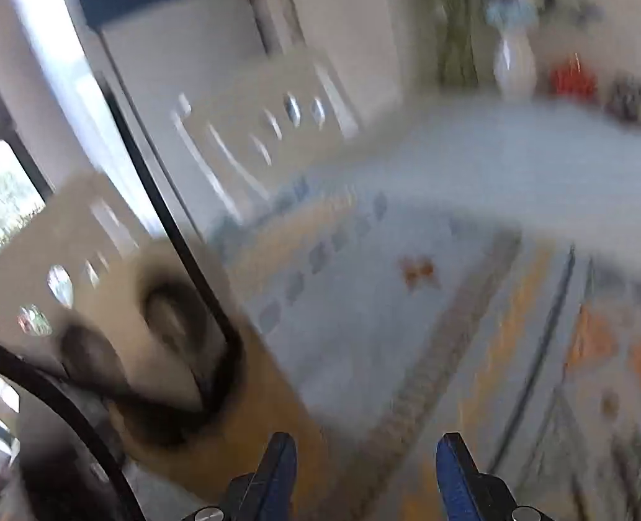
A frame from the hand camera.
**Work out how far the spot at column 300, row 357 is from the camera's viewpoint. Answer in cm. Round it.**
30 cm

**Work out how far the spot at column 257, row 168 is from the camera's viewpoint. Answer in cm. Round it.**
64 cm

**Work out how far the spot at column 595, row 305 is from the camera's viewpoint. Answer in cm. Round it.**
26 cm

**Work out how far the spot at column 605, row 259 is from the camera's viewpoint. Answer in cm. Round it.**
30 cm

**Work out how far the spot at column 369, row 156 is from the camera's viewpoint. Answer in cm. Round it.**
56 cm

